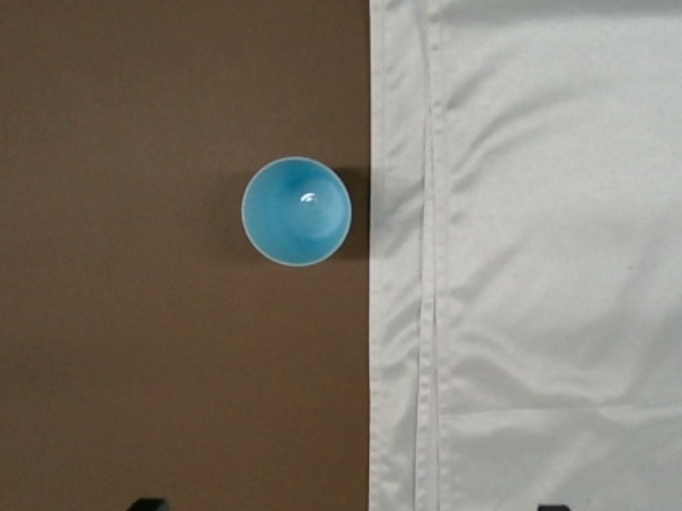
Operator: What's the range from the camera to pixel (94,136), in cm?
Robot: The depth is 53.5 centimeters.
Operator: Tell me the distance from the viewpoint to pixel (550,147). Give it in cm.
Robot: That's 49.9 centimeters.
Operator: Say the depth of pixel (481,83). Give it in cm.
Robot: Roughly 49.9 centimeters from the viewpoint.
Operator: Please report the distance between the lens and pixel (526,202). Give it in cm.
Robot: It's roughly 50.6 centimeters from the lens.
Operator: I want to know how far pixel (547,155) is from the camera. Give it in cm.
Robot: It's roughly 50.0 centimeters from the lens.
Operator: Estimate depth: pixel (465,97). Give it in cm.
Robot: Pixel (465,97) sits about 50.1 centimeters away.
